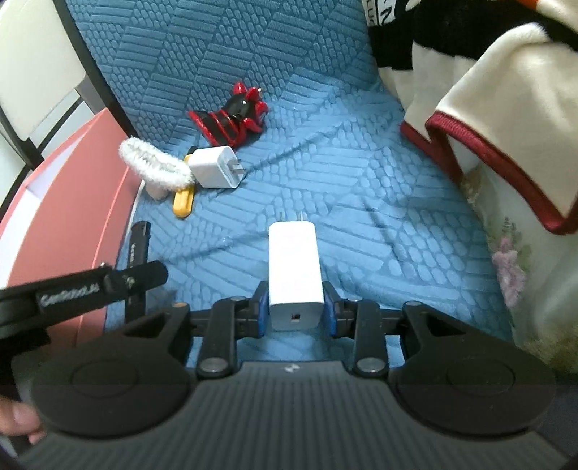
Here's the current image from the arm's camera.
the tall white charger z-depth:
131 mm
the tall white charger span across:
26 mm
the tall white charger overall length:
61 mm
